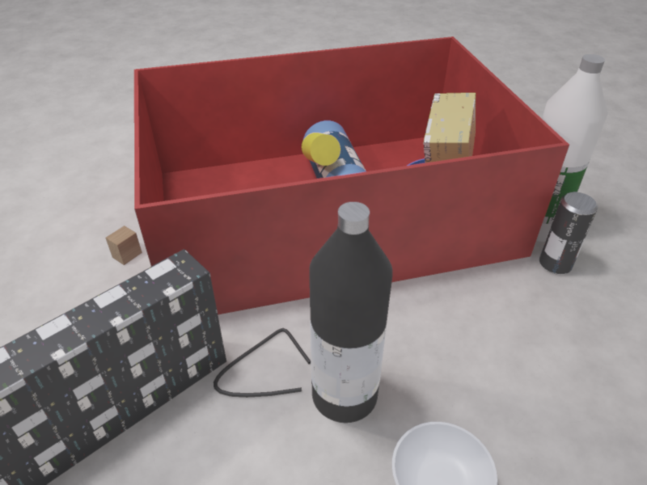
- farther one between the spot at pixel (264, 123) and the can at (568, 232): spot at pixel (264, 123)
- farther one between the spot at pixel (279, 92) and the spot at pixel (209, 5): spot at pixel (209, 5)
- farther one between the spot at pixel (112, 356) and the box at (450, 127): box at (450, 127)
